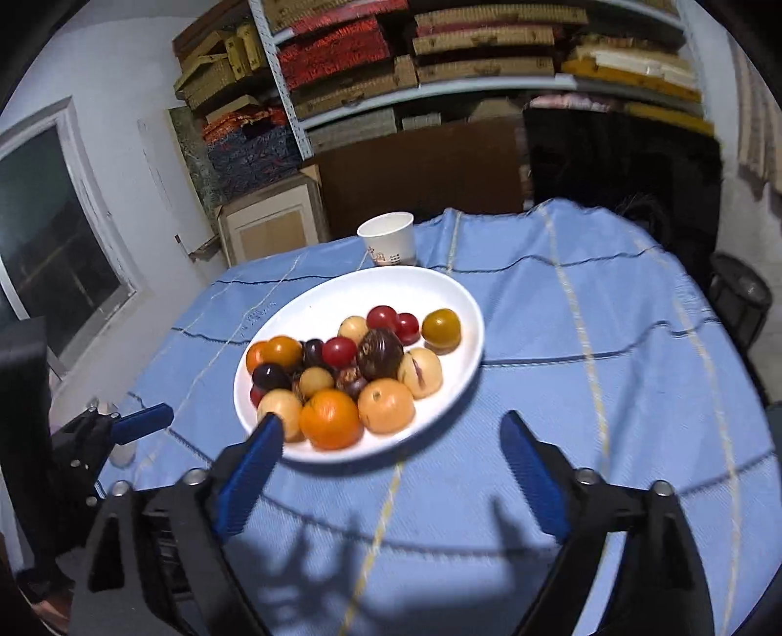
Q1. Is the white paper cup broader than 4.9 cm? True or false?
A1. true

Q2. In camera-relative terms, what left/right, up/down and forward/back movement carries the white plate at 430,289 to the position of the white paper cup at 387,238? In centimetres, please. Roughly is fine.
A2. 5 left, 6 up, 1 forward

